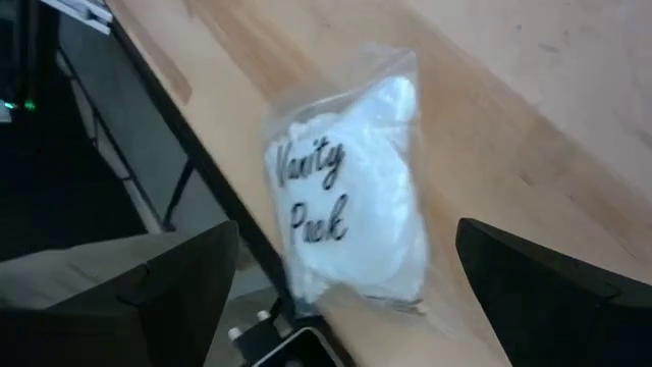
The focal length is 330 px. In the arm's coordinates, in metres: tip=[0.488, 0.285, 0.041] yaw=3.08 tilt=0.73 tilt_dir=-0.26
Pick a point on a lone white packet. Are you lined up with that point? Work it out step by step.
Lone white packet: pixel (351, 224)
Where the gripper would land, going straight down: (376, 228)
Error right in the image ≈ -0.010 m
Error up in the image ≈ -0.001 m
Image right, in the arm's axes = (cos(yaw), sin(yaw)) = (cos(3.08), sin(3.08)) = (-0.998, 0.062)
Image up, in the arm's axes = (-sin(yaw), cos(yaw)) = (-0.062, -0.998)
Move = error right × image right + error up × image up = -0.010 × (-0.998, 0.062) + (-0.001) × (-0.062, -0.998) = (0.010, 0.000) m
Target = tip + move = (0.488, 0.285) + (0.010, 0.000) = (0.498, 0.285) m
Length of the move = √(0.010² + 0.000²) = 0.010 m
Lined up (within 0.02 m)? 0.010 < 0.02, so yes
